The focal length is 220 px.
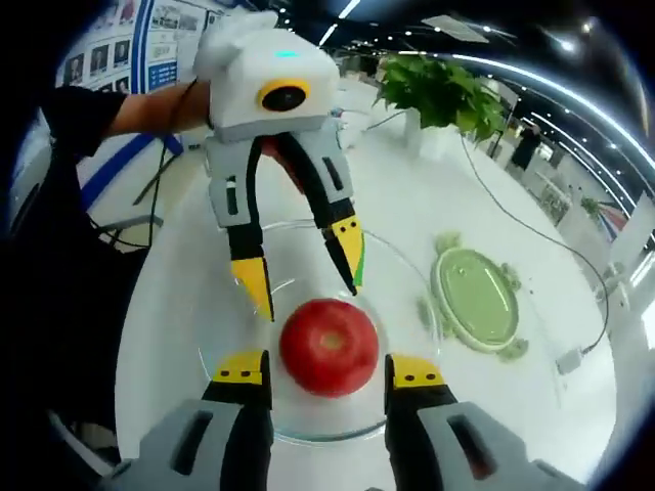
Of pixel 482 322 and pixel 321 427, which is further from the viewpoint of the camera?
pixel 482 322

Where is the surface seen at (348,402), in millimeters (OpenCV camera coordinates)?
(8, 125, 150)

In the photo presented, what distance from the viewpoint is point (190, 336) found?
15.6 centimetres

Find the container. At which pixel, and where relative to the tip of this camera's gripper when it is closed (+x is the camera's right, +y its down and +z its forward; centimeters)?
[409, 297], offset (6.9, -0.6, 10.4)

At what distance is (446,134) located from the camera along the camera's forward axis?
19.36 inches

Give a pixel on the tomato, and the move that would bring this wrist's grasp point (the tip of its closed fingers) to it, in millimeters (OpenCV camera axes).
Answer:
(329,345), offset (-17, 1, -4)

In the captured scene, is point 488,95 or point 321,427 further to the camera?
point 488,95

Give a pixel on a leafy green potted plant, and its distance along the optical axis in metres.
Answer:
[442, 92], 0.354 metres

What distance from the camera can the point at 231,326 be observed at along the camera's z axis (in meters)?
0.173

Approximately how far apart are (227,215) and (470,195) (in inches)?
20.74

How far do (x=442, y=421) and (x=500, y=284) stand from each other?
0.308 metres

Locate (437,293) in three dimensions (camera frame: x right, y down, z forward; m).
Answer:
(0.117, 0.047, 0.235)

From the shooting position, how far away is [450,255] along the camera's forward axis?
278 mm

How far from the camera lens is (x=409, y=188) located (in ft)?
1.300

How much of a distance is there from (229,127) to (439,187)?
44.9 cm

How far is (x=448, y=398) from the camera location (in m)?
0.061

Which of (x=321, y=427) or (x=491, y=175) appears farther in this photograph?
(x=491, y=175)

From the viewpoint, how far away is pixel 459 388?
165 mm

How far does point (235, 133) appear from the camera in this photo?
10.3 cm

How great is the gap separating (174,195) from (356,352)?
2.055 metres
